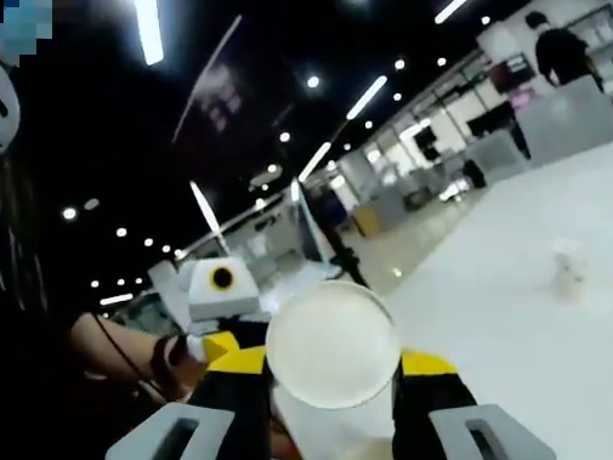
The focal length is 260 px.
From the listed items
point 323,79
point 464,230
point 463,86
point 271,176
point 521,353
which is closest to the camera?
point 521,353

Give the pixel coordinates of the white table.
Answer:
(608, 355)

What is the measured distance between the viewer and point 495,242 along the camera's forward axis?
1.742ft

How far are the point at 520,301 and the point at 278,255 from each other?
5.52m

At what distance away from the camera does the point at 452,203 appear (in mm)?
4184

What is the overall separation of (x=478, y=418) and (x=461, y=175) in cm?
508.0

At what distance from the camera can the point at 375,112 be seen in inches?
206.30

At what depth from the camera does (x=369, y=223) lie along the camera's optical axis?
518.9 cm

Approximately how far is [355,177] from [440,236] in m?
2.75

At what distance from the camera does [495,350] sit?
25.9 cm

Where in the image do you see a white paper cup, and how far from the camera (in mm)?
(331, 345), 91 mm

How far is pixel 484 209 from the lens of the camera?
78.1 cm

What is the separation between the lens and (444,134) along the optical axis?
4.56 m

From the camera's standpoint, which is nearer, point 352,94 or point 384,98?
point 352,94

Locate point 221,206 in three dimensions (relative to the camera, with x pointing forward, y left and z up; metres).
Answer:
(5.616, 1.925, 0.525)

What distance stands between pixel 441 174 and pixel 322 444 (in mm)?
5326

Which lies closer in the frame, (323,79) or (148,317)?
(323,79)

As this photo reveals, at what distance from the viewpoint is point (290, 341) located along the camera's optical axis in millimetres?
94

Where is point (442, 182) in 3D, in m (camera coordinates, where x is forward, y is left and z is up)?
(4.683, -2.745, 0.989)
